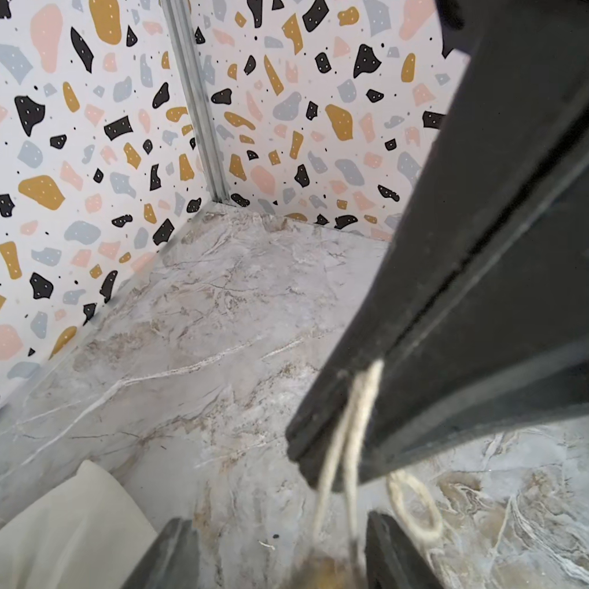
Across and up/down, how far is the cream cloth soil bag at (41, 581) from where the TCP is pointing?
19 cm left, then 23 cm down
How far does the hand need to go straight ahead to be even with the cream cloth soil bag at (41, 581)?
about 13 cm
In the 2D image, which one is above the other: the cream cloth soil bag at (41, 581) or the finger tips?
the finger tips
